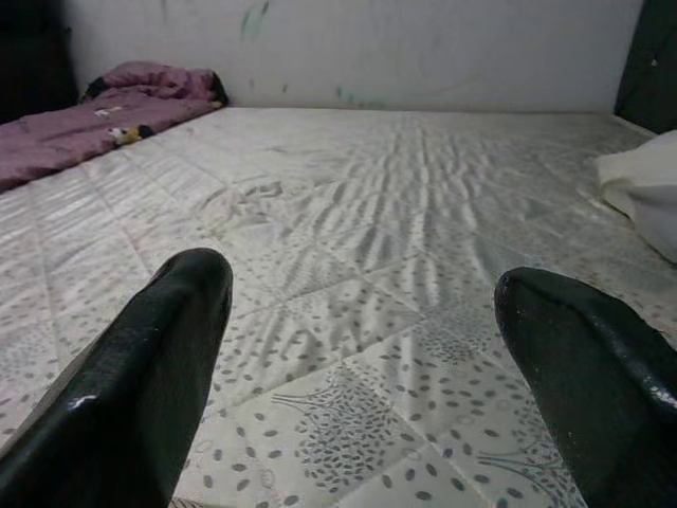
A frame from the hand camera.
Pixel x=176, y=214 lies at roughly 64.4 cm from the camera.
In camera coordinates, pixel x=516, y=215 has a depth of 63.4 cm.
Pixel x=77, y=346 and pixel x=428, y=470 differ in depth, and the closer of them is pixel x=428, y=470.
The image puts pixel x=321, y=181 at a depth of 77.1 cm.
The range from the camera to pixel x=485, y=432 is 29.2 cm.
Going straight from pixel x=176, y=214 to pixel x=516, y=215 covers 50.8 cm.
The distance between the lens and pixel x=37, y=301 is 44.4 cm.
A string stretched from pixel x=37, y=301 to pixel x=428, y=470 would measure 41.9 cm.
